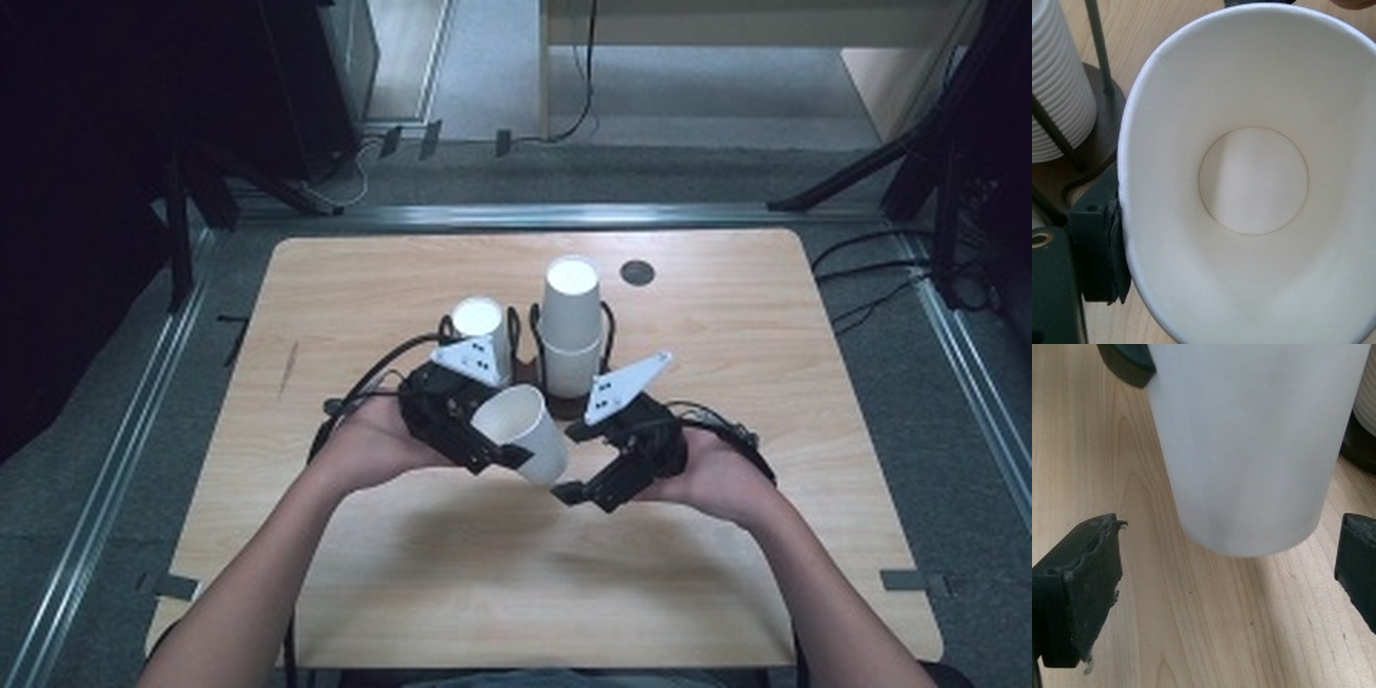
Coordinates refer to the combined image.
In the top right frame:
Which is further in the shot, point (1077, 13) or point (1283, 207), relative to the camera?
point (1077, 13)

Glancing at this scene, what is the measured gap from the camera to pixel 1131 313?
188mm

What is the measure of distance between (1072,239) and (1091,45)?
0.243 metres

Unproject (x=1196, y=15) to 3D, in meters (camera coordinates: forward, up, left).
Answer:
(0.292, 0.148, 0.007)

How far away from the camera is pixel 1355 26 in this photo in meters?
0.307

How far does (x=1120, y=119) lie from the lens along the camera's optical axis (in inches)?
9.02

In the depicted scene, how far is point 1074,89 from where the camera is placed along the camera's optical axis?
0.607 ft

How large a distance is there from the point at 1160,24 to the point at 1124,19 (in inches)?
1.28

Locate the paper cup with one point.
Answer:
(1263, 187)

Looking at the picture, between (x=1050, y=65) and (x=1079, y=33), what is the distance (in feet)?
0.447

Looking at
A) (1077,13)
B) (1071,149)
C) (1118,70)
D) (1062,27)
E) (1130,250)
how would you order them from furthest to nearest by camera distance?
1. (1077,13)
2. (1118,70)
3. (1071,149)
4. (1062,27)
5. (1130,250)

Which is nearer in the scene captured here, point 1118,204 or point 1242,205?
point 1118,204

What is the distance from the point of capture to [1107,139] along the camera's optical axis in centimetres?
22.1

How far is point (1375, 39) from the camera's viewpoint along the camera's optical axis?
302 mm

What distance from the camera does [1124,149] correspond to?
0.075 meters

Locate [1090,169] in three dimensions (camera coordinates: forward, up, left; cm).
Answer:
(21.1, 0.1, 7.6)

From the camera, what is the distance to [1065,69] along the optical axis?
170 millimetres

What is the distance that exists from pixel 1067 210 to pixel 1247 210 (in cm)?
12.7
